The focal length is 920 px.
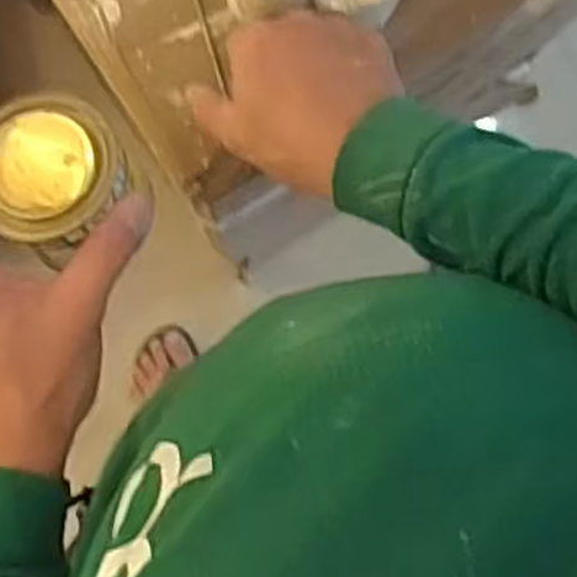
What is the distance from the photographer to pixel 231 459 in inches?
12.50

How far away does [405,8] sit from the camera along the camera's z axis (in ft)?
1.860

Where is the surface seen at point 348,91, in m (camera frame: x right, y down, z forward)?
(0.030, -0.100, 0.460)

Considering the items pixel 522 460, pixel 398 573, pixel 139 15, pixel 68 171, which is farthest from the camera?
pixel 139 15

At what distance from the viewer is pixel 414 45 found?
57.8 cm

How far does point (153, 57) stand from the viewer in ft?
1.826

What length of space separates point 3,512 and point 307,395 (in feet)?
0.564

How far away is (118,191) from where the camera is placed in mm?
439

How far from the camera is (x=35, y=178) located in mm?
431

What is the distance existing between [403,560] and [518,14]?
0.429 metres

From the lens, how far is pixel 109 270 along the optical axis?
1.431ft

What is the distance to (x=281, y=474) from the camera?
29.6 cm

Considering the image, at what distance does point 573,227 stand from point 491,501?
162 mm

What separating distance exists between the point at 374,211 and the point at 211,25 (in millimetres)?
190

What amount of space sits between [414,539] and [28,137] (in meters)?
0.270

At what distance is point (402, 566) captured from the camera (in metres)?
0.253

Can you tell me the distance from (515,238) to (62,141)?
0.700 ft

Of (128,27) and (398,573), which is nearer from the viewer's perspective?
(398,573)

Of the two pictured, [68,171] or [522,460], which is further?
[68,171]

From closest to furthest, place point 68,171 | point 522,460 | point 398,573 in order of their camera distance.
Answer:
point 398,573 → point 522,460 → point 68,171

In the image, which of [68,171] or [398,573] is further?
[68,171]

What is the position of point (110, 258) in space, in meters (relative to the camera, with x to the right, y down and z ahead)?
(-0.083, -0.015, 0.437)

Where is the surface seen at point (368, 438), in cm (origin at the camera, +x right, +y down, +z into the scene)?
(2.5, 4.6, 29.8)
